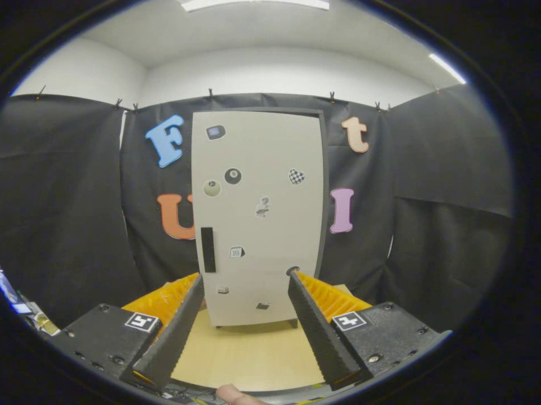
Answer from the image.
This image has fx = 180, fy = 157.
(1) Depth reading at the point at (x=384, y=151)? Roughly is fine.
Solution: 115 cm
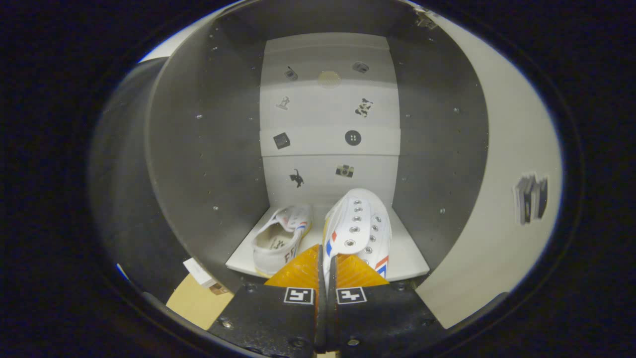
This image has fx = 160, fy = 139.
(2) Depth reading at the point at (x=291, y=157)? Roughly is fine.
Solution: 40 cm
